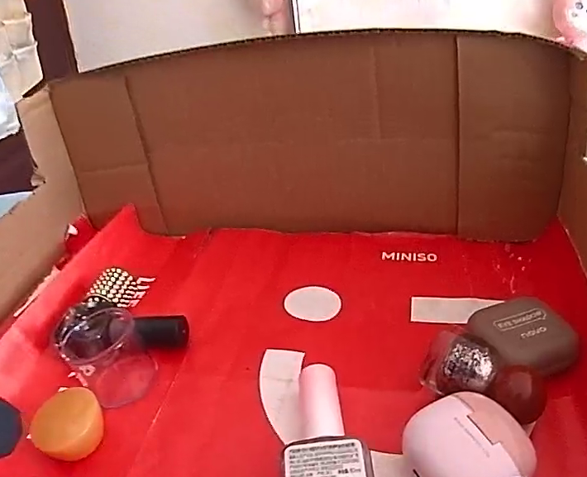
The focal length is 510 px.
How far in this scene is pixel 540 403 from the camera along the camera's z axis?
0.182 metres

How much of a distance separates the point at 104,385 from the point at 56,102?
221 mm

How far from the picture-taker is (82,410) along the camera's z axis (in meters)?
0.202

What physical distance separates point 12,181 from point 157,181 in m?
0.995

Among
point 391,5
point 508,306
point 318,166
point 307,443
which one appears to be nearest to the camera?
point 307,443

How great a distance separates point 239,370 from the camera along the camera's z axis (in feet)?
0.783

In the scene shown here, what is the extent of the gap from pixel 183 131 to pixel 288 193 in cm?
8.2

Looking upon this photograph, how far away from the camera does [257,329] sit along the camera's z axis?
0.265m

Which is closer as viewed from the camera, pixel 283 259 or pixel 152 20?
pixel 283 259

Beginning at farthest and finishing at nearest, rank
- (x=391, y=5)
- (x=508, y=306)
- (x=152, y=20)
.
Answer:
1. (x=152, y=20)
2. (x=391, y=5)
3. (x=508, y=306)

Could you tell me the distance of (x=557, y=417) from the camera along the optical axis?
0.190m

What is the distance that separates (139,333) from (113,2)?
4.484 ft

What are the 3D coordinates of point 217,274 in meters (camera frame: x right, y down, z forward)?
(-0.047, 0.022, 0.314)

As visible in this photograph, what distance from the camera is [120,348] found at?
0.243 metres

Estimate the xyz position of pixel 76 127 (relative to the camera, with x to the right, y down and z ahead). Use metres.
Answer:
(-0.157, -0.088, 0.346)

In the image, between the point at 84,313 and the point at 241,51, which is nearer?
the point at 84,313

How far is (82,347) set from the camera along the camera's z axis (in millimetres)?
246

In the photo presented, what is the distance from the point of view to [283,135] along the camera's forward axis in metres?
0.318

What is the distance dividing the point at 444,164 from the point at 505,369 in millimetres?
147

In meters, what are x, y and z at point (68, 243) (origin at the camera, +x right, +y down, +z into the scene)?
(-0.169, -0.001, 0.357)

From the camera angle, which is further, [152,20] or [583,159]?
[152,20]

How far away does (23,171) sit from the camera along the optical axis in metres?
1.176

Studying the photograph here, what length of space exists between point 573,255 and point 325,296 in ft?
0.485
